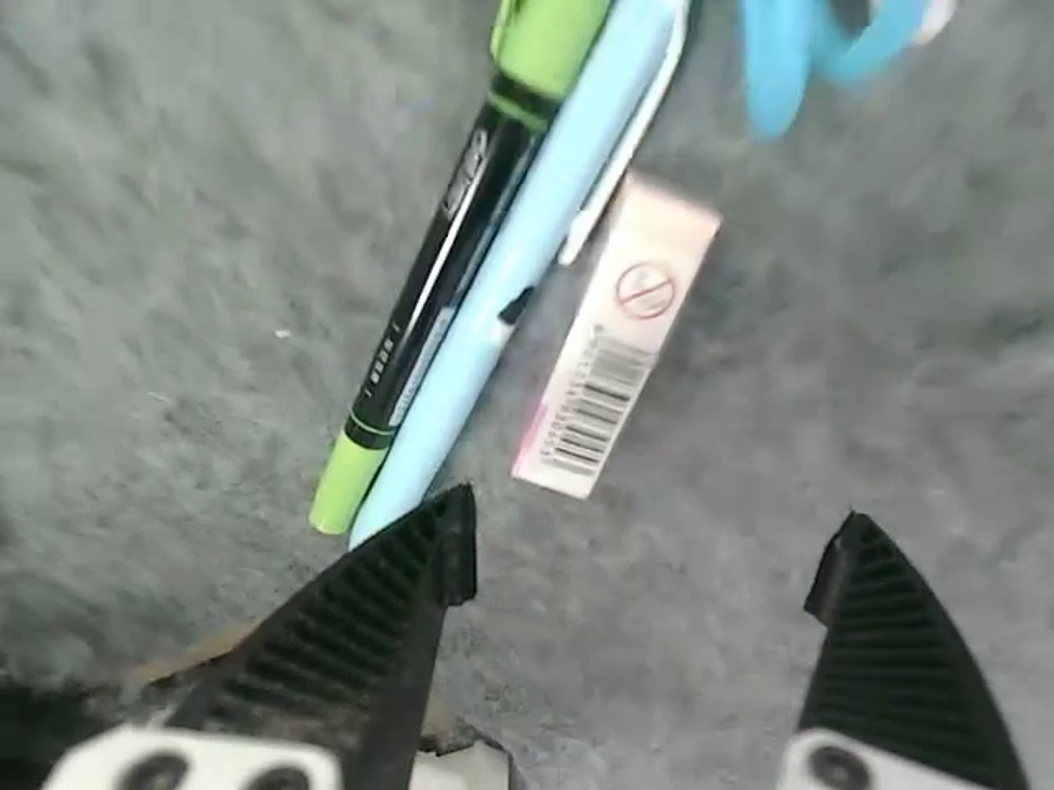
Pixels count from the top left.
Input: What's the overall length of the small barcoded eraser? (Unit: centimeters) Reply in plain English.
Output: I'd guess 5.8 centimetres.
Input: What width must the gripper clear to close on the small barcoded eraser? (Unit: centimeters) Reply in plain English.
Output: The small barcoded eraser: about 1.6 centimetres.
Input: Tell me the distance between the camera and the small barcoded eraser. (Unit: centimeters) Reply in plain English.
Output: Somewhere near 12.8 centimetres.
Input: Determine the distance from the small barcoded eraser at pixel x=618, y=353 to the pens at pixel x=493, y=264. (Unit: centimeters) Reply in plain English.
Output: Around 2.7 centimetres, point to point.
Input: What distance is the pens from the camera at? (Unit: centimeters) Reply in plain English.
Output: It's roughly 12.9 centimetres from the lens.
